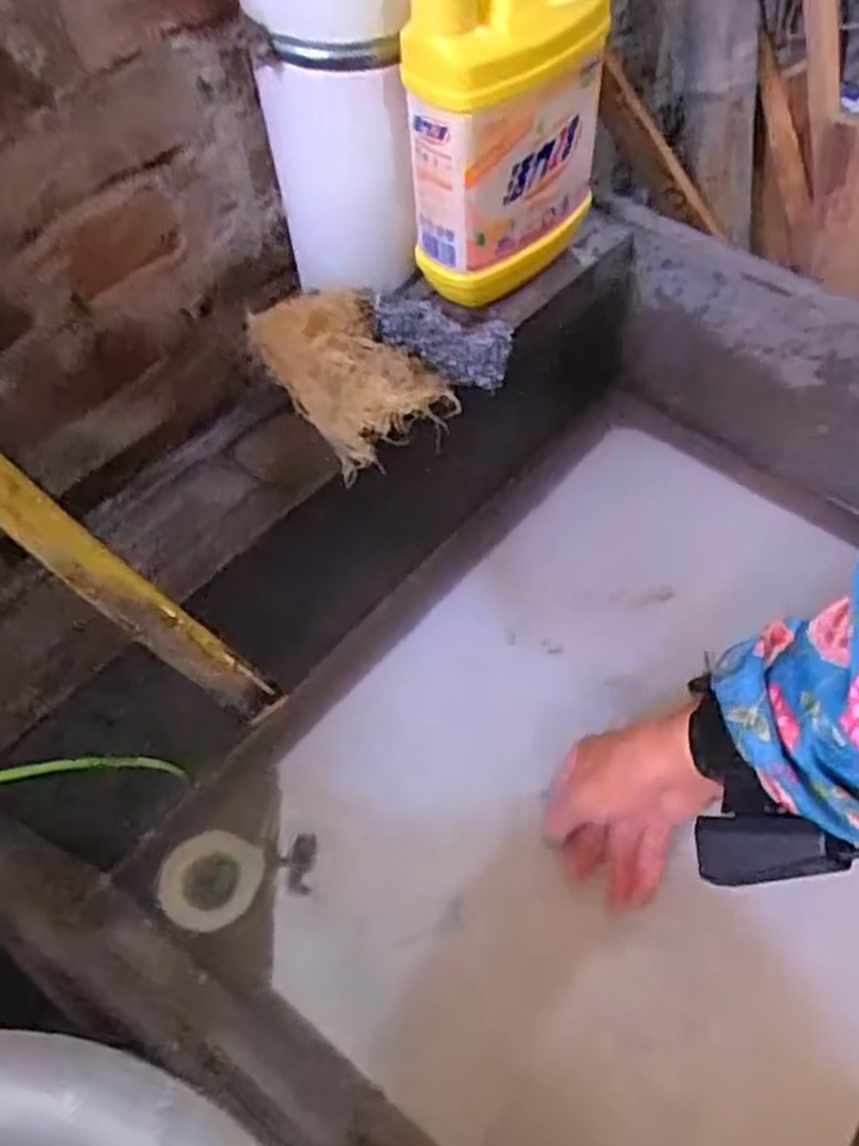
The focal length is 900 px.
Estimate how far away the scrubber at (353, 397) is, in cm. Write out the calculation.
Opposite edges: (264, 310), (377, 462)
Actual size: about 11.4 cm
Apparent size = sqrt((377 - 264)^2 + (462 - 310)^2) = 189 px
Distance = focal length * actual size / apparent size = 900 * 11.4 / 189 = 54.3 cm
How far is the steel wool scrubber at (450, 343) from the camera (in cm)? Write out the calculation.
Opposite edges: (372, 319), (508, 361)
Actual size: about 8.7 cm
Apparent size = sqrt((508 - 372)^2 + (361 - 319)^2) = 142 px
Distance = focal length * actual size / apparent size = 900 * 8.7 / 142 = 55.1 cm
